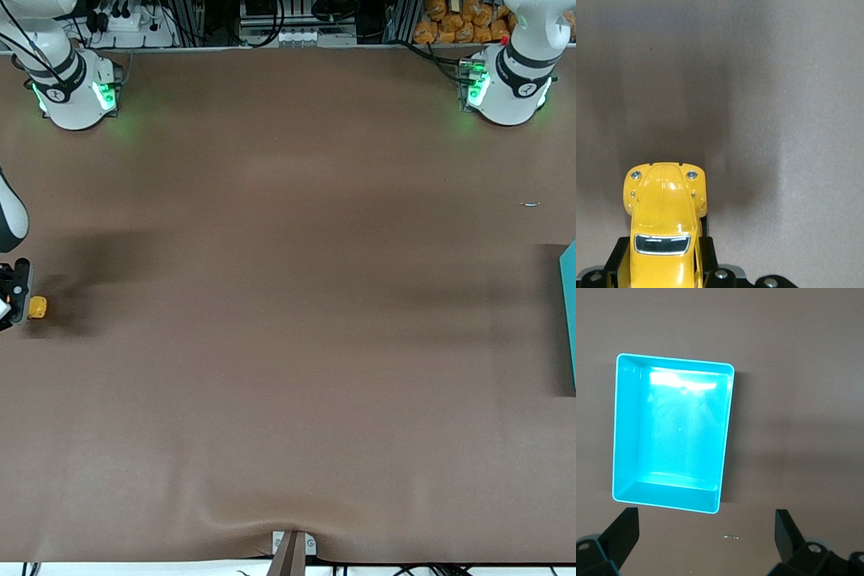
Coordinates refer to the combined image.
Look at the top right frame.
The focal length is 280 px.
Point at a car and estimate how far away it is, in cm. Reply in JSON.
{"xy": [662, 248], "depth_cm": 13.6}
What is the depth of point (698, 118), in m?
0.157
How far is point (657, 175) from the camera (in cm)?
14.7
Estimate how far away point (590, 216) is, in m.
0.175
